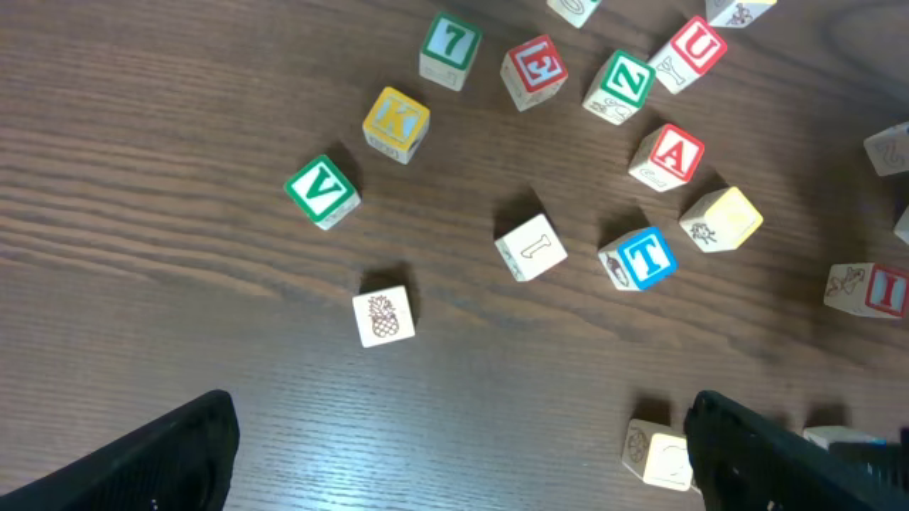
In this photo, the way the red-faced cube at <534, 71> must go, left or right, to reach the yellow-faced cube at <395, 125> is left.
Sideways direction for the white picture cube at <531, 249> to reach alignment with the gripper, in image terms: left.
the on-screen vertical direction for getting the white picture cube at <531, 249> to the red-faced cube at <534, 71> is up
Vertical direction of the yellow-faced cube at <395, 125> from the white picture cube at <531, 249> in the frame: up
